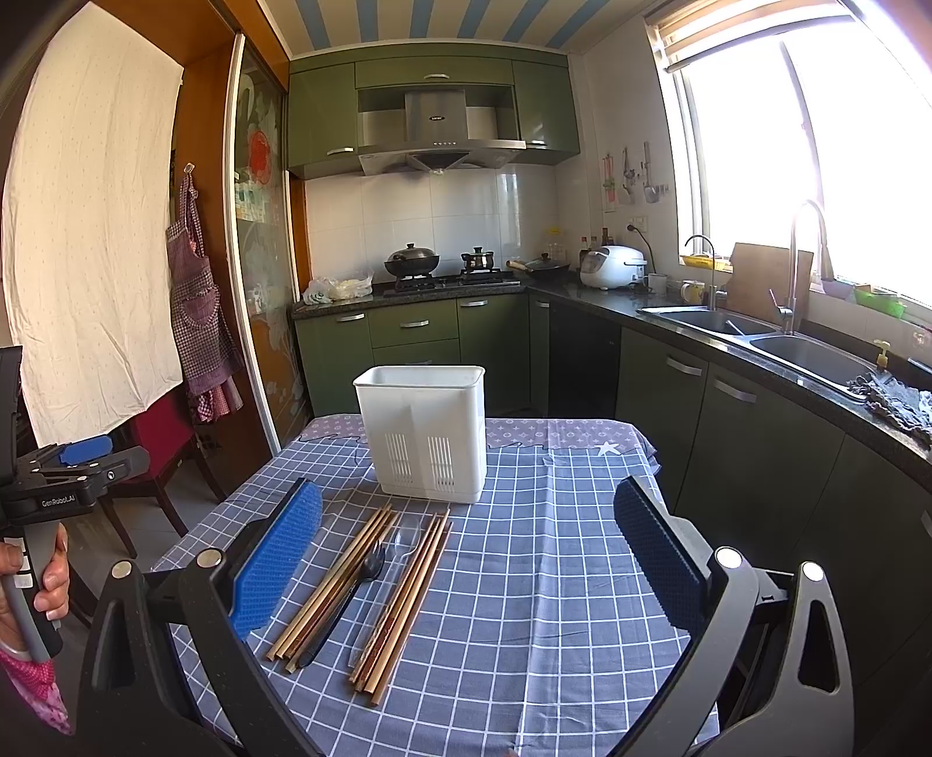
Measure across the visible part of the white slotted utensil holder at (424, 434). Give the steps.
Physical size ≈ 16.5 cm
Opposite edges: (418, 366), (422, 498)
Apparent size = √((422 - 418)² + (498 - 366)²) = 132 px
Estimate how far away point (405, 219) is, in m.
2.142
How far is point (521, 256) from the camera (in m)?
2.343
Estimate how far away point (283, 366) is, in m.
1.604
